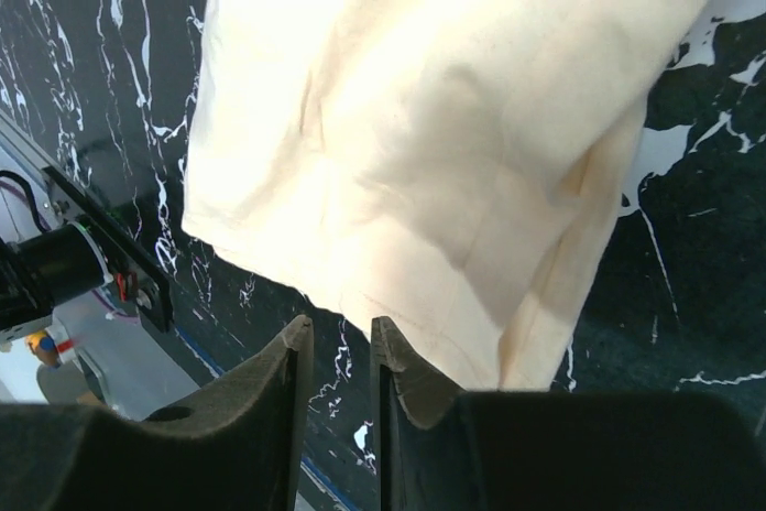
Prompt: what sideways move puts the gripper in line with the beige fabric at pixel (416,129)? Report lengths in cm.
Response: right by 2.5

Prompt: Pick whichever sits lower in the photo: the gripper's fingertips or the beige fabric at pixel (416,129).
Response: the gripper's fingertips

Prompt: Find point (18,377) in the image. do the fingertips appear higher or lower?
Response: higher

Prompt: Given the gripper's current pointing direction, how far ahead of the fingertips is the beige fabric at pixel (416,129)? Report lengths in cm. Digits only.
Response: 4.5

